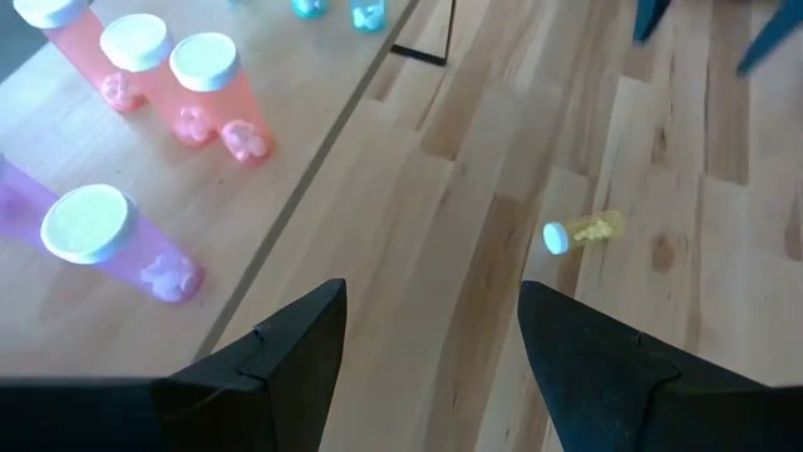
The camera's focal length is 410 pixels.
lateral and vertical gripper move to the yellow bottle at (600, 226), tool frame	Right: 161 millimetres and down: 64 millimetres.
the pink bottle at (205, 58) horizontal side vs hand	Left.
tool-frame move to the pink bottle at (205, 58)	Left: 90 millimetres, up: 65 millimetres and forward: 77 millimetres.
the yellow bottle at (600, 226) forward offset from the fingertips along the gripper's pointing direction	239 millimetres.
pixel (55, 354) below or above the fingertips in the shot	Below.
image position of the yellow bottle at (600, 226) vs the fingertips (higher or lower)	Higher.
